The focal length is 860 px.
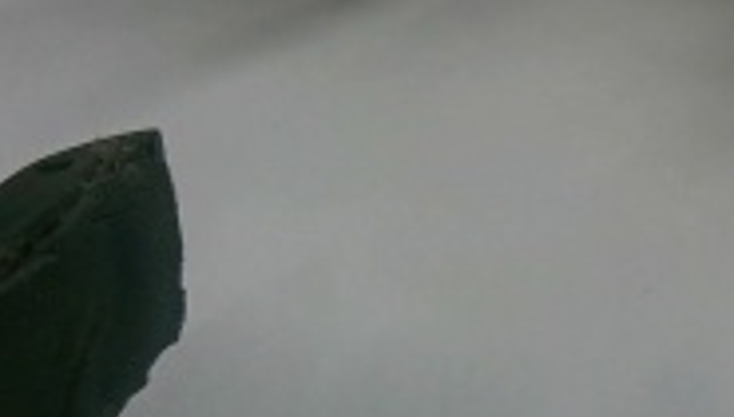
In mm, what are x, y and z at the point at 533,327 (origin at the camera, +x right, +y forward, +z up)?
(35, 180, -25)

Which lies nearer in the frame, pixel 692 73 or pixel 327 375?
pixel 327 375

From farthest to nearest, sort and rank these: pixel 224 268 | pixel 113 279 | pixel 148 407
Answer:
pixel 224 268 → pixel 148 407 → pixel 113 279

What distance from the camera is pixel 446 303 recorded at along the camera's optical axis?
184 mm

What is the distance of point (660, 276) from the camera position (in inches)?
7.48

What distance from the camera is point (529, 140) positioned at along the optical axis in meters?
0.219

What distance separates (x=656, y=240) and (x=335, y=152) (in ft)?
0.262

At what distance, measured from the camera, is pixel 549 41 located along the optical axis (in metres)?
0.249

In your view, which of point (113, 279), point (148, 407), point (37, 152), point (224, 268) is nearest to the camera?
point (113, 279)

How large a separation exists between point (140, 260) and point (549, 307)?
0.388 ft

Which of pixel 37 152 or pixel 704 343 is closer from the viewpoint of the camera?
pixel 704 343

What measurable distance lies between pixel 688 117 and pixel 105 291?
0.190 metres

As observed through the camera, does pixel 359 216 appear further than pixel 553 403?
Yes

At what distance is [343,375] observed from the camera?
0.563 ft

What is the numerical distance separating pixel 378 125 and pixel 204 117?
4.2cm

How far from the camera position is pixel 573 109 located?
22.8 centimetres

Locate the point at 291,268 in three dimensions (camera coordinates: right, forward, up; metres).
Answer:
(-0.015, 0.189, -0.012)

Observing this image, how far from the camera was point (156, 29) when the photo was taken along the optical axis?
0.795 feet

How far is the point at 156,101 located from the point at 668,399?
0.139 meters

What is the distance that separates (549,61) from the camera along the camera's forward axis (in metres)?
0.242

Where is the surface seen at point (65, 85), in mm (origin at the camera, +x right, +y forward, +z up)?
(-72, 224, 31)

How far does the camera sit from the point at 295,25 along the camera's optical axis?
247 millimetres
